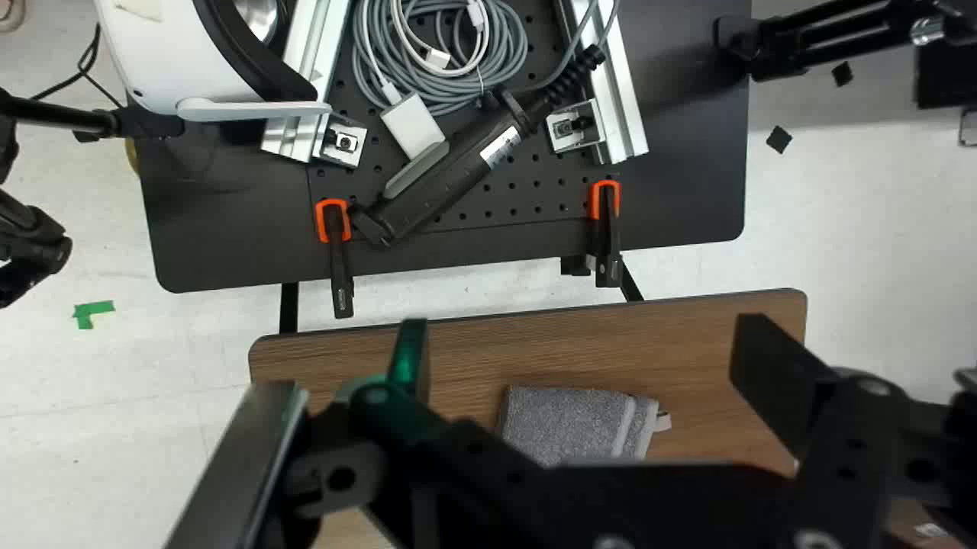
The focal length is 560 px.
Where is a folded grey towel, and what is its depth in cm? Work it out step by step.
Position in the image: (573, 419)
Edges: (498, 423), (659, 431)
Apparent span = sqrt((659 - 498)^2 + (431 - 423)^2) = 161 px
Physical span ≈ 18.8 cm
Distance = focal length * physical span / apparent span = 560 * 18.8 / 161 = 65.4 cm
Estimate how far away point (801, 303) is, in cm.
65.9
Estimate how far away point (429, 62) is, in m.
0.50
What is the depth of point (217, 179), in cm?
50.5
